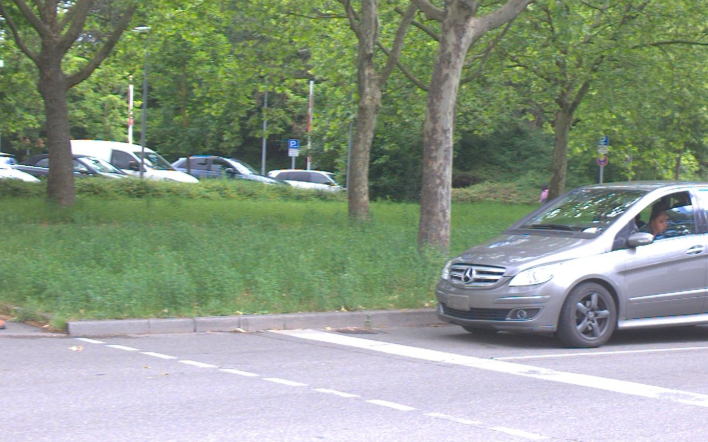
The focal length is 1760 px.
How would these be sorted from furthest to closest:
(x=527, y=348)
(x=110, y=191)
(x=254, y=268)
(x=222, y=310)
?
(x=110, y=191) > (x=254, y=268) > (x=222, y=310) > (x=527, y=348)

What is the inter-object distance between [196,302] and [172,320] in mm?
550

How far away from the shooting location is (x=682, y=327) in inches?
664

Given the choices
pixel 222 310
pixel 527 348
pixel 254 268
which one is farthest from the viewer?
pixel 254 268

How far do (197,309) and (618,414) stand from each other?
6413 mm

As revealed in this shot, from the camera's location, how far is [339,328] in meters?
17.7

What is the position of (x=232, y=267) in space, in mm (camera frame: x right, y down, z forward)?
(-1241, 476, 17952)

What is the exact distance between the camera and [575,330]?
53.1 ft

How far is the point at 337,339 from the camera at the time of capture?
16.7 meters

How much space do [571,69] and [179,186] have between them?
11479 mm

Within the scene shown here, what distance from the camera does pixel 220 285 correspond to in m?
17.9

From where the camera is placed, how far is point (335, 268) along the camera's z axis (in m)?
20.1

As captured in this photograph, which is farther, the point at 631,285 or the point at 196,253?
the point at 196,253

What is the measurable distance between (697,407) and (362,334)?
18.9ft

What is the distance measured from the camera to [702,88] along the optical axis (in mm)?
67591

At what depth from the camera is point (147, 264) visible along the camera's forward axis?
1969 cm

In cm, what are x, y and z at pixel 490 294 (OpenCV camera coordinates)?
(128, 69, 1645)

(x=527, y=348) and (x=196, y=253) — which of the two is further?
(x=196, y=253)

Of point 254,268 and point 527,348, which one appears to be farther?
point 254,268

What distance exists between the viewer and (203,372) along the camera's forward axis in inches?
541

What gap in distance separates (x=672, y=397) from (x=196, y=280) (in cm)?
596

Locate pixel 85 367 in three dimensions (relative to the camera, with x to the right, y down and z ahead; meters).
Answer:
(-2.10, 1.14, 13.80)

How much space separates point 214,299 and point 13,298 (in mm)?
2092
